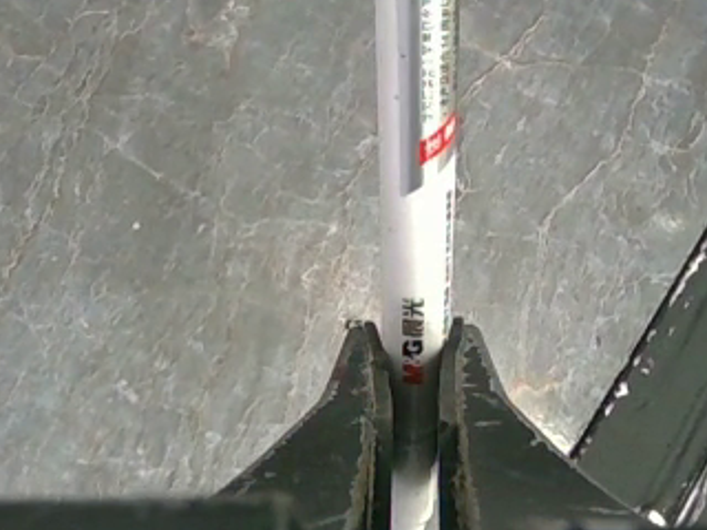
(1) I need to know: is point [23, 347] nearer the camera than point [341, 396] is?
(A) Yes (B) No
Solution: B
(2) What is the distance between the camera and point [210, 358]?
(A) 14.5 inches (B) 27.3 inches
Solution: A
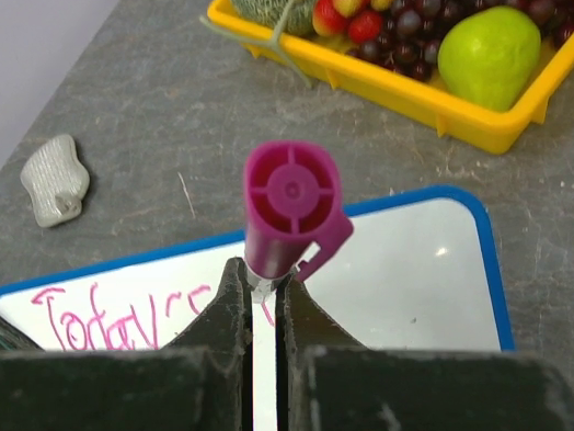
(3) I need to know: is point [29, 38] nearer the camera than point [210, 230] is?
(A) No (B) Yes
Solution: A
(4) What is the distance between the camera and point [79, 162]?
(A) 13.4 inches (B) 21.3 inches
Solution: B
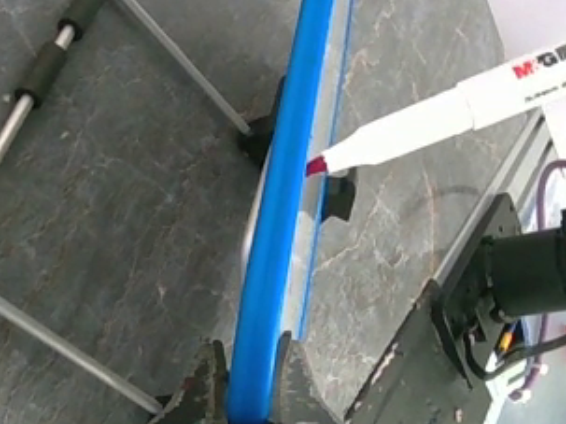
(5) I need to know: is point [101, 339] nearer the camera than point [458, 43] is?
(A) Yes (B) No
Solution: A
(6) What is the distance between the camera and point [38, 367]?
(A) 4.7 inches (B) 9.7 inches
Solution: B
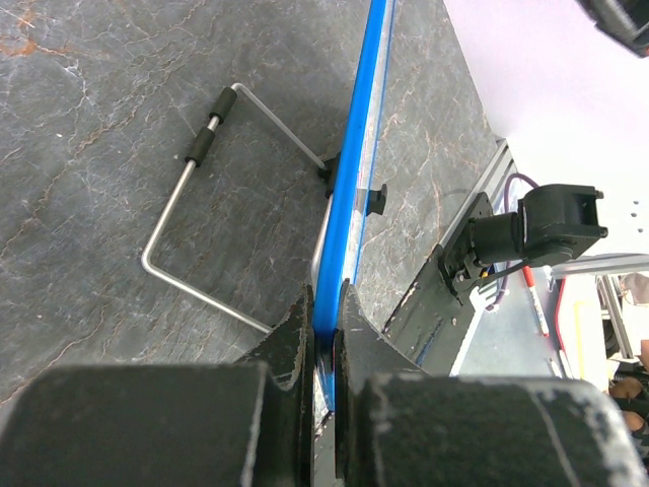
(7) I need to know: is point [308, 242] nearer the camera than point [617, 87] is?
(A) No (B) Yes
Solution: B
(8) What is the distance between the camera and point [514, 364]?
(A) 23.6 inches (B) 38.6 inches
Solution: A
